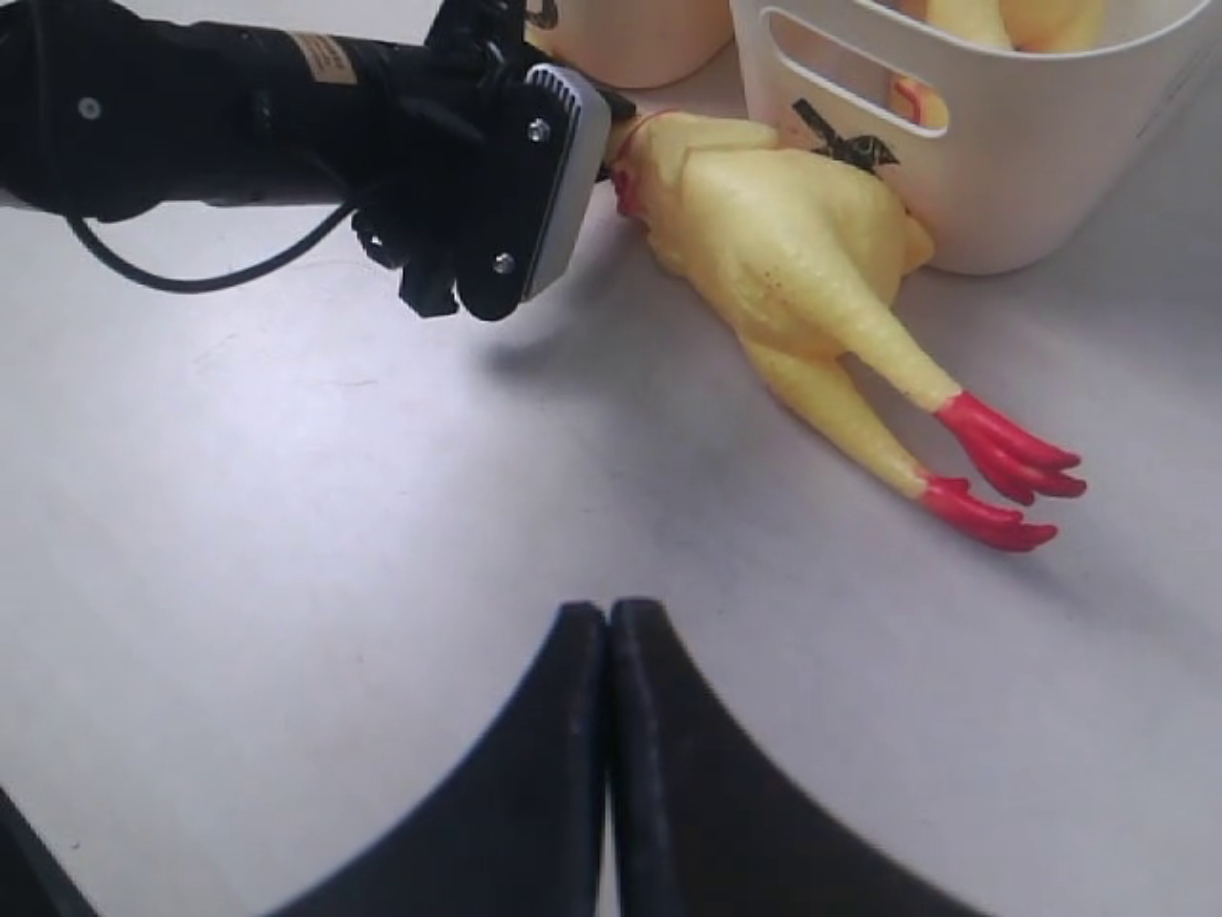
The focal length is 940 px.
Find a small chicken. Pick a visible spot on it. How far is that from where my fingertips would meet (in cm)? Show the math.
Where the fingertips would meet: at (619, 682), depth ≈ 12.0 cm
Small chicken: at (795, 243), depth ≈ 33.8 cm
Forward = object depth − fingertip depth = 33.8 − 12.0 = 21.8 cm
Right of the fingertips ≈ 6.6 cm
Down from the fingertips ≈ -9.6 cm
Distance = √(forward² + right² + down²) = √(21.8² + 6.6² + (-9.6)²) = 24.7 cm
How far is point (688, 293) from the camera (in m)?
0.437
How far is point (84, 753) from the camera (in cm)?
40.9
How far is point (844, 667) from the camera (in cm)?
35.9
